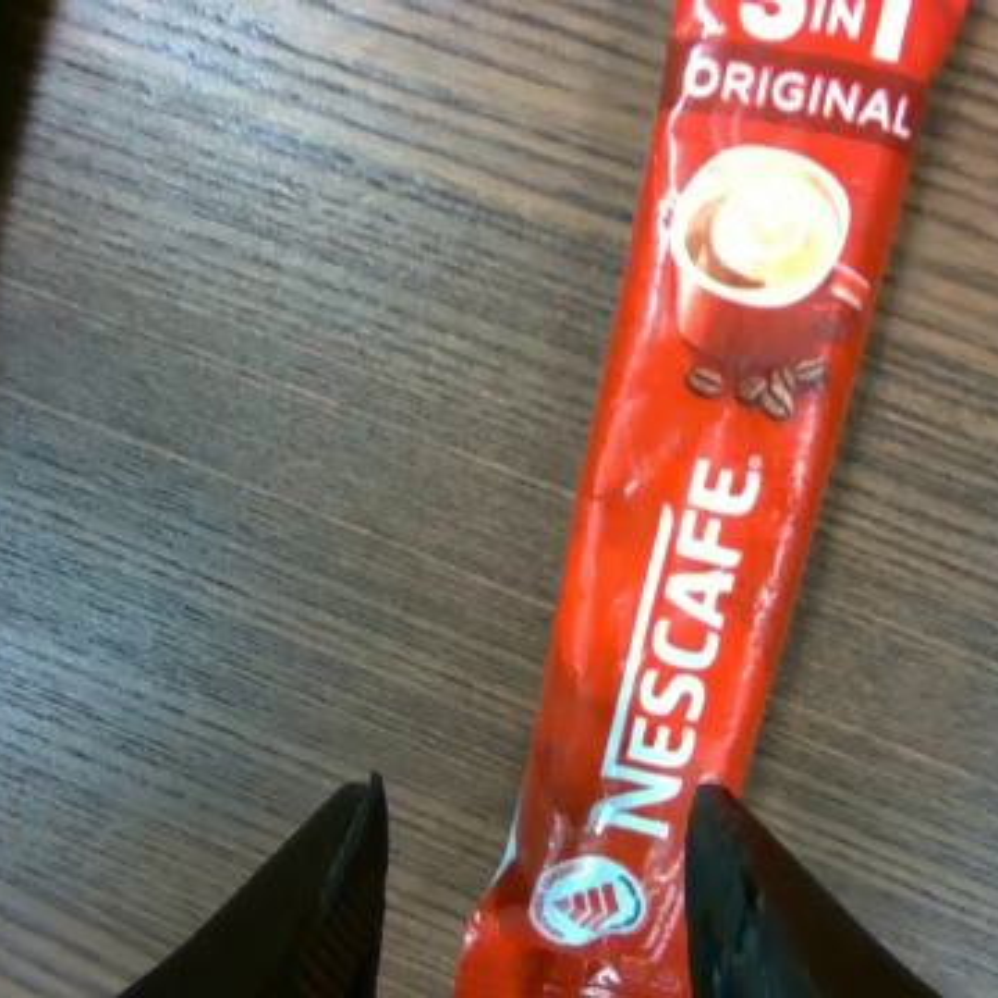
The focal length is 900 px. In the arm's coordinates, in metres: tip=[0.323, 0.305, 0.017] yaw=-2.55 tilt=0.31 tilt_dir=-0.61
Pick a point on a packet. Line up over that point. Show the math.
Packet: at (799, 73)
Where the gripper would land: (544, 780)
Gap right in the image ~ 0.026 m
Gap up in the image ~ 0.078 m
Image right, in the arm's axes = (cos(yaw), sin(yaw)) = (cos(-2.55), sin(-2.55)) = (-0.830, -0.558)
Image up, in the arm's axes = (-sin(yaw), cos(yaw)) = (0.558, -0.830)
Move = gap right * image right + gap up * image up = 0.026 * (-0.830, -0.558) + 0.078 * (0.558, -0.830) = (0.022, -0.079) m
Goal = tip + move = (0.323, 0.305) + (0.022, -0.079) = (0.345, 0.226) m
Distance to move = sqrt(0.022**2 + (-0.079)**2) = 0.082 m
Lined up to begin with (within 0.02 m)? 0.082 >= 0.02, so no
